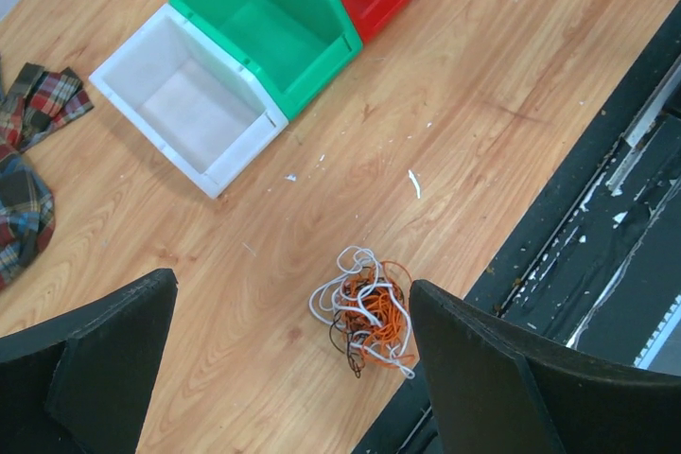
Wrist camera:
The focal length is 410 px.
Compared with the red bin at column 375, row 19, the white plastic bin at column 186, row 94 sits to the left in the photo.
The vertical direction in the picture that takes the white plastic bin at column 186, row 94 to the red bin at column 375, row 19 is up.
